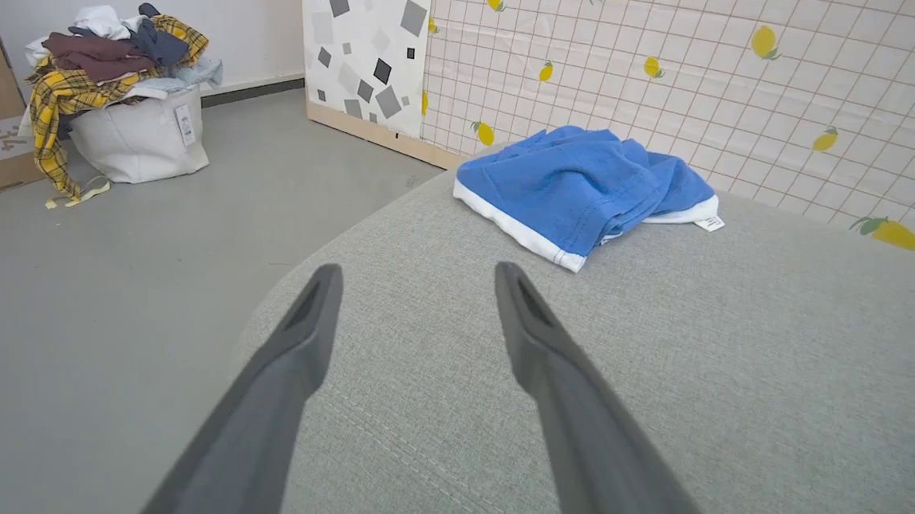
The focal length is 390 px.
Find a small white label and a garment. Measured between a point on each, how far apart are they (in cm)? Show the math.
Small white label: at (183, 113), depth ≈ 108.8 cm
Garment: at (573, 185), depth ≈ 31.5 cm
Difference across the image ≈ 82.2 cm
Depth difference = 108.8 - 31.5 = 77.3 cm
Total distance = √(difference across the image² + depth difference²) = √(82.2² + 77.3²) = 112.8 cm
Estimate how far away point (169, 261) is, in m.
0.877
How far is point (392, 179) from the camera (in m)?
1.233
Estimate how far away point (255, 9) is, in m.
1.606
